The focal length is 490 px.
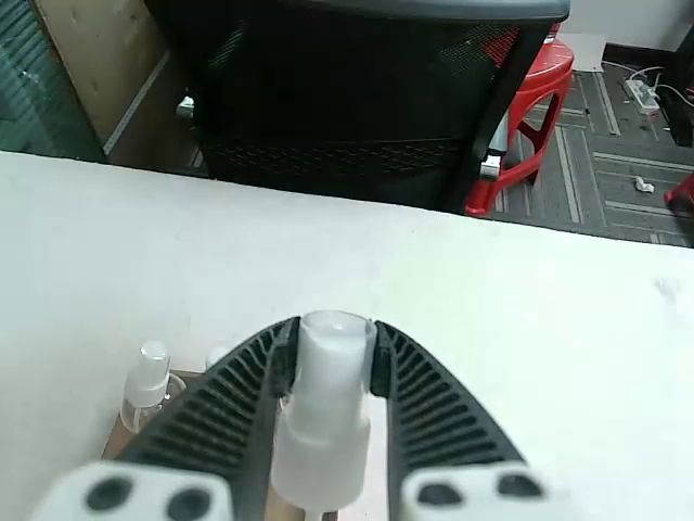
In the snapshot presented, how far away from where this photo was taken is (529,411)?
1.345ft

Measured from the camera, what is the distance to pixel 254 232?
1.662 feet

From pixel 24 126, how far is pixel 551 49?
124.3cm

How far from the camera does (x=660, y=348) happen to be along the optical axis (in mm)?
452

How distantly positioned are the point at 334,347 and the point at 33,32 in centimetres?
121.7

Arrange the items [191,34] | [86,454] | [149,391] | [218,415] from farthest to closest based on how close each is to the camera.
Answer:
1. [191,34]
2. [86,454]
3. [149,391]
4. [218,415]

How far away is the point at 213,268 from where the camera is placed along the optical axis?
18.88 inches

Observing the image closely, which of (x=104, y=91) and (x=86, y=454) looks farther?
(x=104, y=91)

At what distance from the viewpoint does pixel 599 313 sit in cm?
47.0

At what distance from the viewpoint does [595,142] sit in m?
1.748

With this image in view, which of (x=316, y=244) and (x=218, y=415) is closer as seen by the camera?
(x=218, y=415)

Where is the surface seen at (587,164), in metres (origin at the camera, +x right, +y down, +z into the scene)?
(0.785, -0.330, 1.679)

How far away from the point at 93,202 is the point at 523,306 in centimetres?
45.6

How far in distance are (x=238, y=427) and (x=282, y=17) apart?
574 mm

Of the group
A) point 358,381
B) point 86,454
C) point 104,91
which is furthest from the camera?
point 104,91

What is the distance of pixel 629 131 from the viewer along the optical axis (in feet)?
5.868

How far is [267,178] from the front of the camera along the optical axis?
0.766 m

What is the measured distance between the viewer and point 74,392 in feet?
1.323

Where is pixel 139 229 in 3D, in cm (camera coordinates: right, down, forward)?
(-22.4, -3.2, 50.4)

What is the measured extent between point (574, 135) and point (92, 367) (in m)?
1.762

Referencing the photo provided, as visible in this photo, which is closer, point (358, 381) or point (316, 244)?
point (358, 381)

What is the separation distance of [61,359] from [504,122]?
671 mm

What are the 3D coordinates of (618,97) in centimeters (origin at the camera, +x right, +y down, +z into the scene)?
(101.4, -63.6, 190.6)
